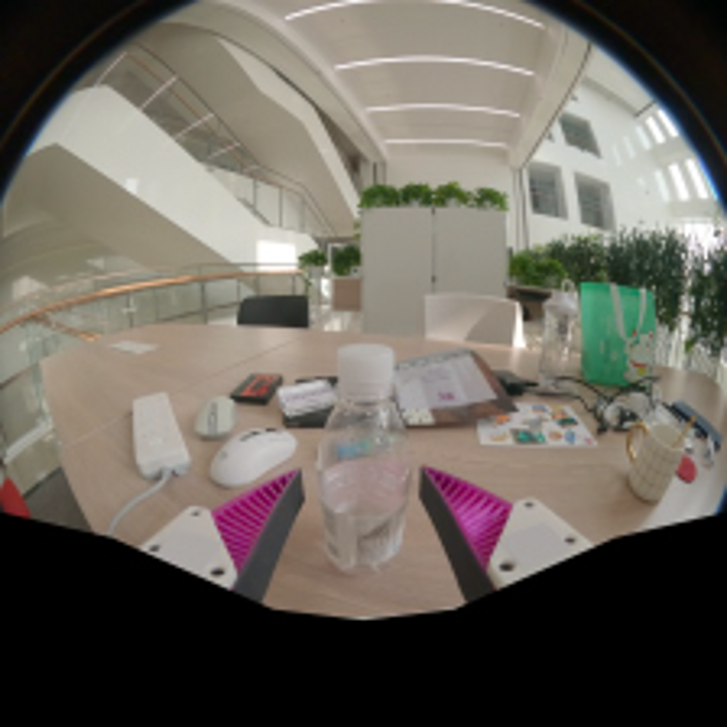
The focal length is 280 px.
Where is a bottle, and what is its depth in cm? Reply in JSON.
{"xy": [365, 475], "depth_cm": 13.8}
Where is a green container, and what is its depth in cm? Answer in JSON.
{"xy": [598, 322], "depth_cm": 49.9}
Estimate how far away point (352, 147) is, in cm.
658.0
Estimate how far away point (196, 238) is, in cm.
274.7
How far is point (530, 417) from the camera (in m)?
0.42
